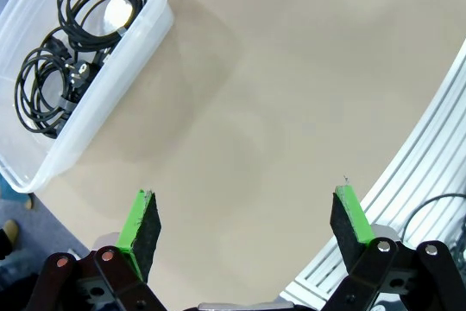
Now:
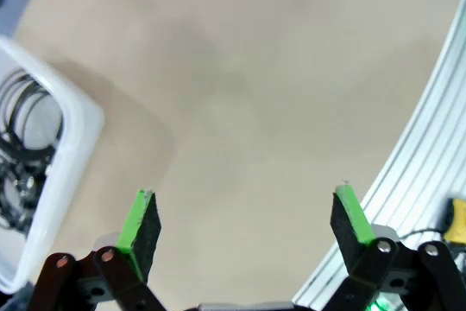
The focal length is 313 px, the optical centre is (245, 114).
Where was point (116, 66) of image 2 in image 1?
out of view
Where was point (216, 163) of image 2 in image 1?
[279, 73]
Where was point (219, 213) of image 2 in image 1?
[276, 125]
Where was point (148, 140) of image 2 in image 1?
[215, 45]
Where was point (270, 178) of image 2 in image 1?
[330, 93]
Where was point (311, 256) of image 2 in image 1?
[361, 182]
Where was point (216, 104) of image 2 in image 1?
[286, 18]
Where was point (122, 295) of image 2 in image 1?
on the gripper
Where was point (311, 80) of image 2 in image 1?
[372, 10]
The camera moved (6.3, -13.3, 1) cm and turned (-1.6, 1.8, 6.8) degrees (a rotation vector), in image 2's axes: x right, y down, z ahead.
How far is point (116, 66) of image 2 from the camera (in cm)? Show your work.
In image 1: out of view, so can't triangulate
Estimated depth: about 40.4 cm
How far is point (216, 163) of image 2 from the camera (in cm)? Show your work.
In image 1: (279, 73)
Lens distortion: small
With the camera's turn undone = (279, 73) rotated by (1.6, -1.8, -6.8) degrees = (264, 61)
Shift in y = 61 - 163 = -102 px
Pixels from centre = 61 - 114 = -53 px
Depth = (focal length * move down - pixels from centre * move ahead) / shift = (313 * (-13.3) - (-53) * 1) / (-102) = (-4162.9 - (-53)) / (-102) = -4109.9 / (-102) = 40.3 cm
